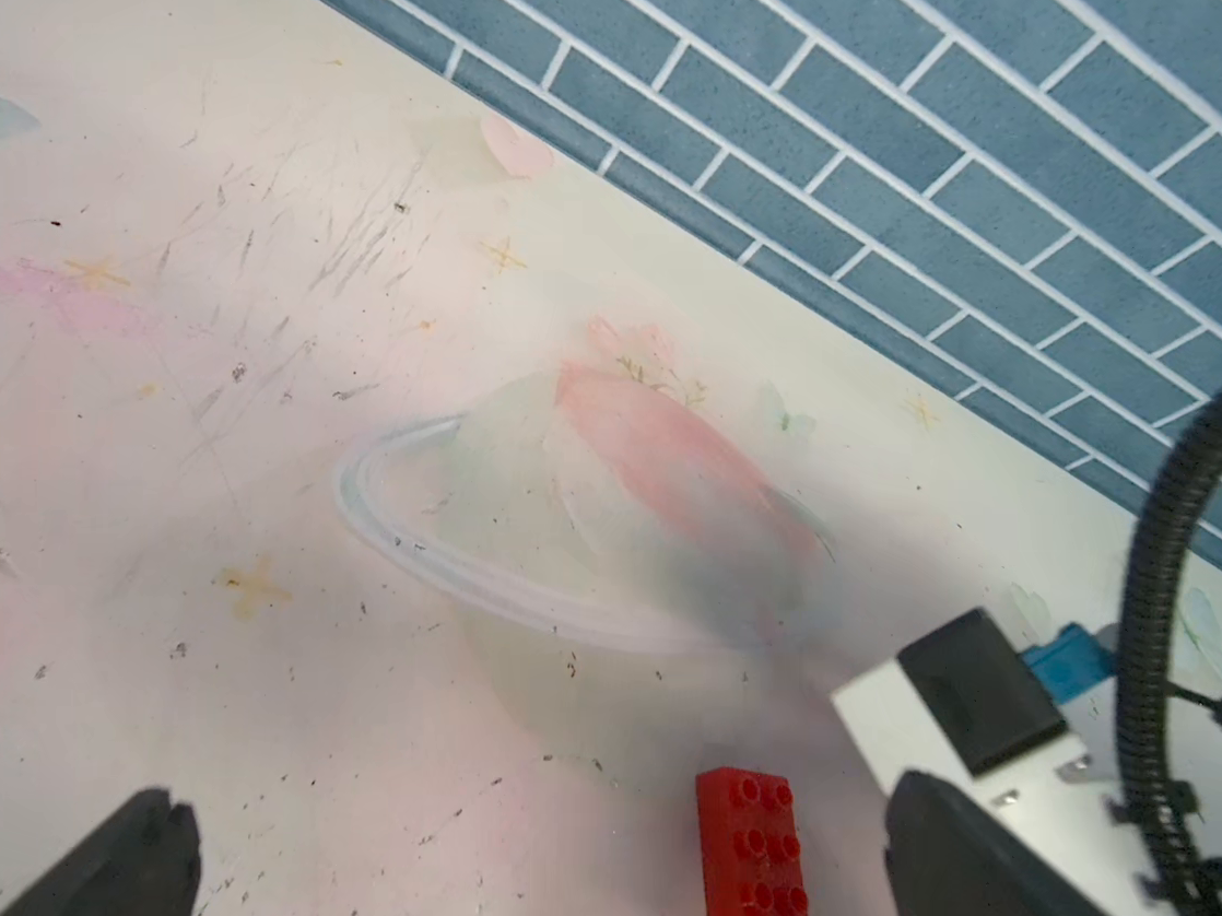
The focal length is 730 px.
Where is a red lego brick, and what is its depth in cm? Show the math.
Position in the image: (749, 802)
Edge pixels: (704, 879), (800, 871)
Span in pixels = sqrt((800 - 704)^2 + (879 - 871)^2) = 96 px
Physical span ≈ 3.5 cm
Depth = focal length * physical span / span in pixels = 730 * 3.5 / 96 = 26.6 cm
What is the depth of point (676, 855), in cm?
27.5
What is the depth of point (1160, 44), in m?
0.391
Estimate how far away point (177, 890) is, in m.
0.087
